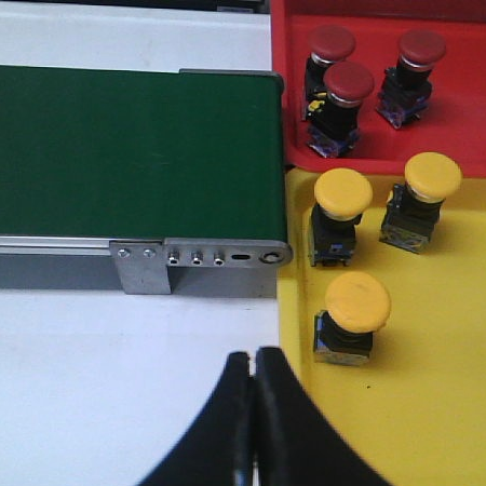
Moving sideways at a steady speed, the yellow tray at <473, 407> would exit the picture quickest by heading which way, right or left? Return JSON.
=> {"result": "right"}
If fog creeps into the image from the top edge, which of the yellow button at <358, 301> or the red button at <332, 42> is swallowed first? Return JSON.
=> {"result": "the red button"}
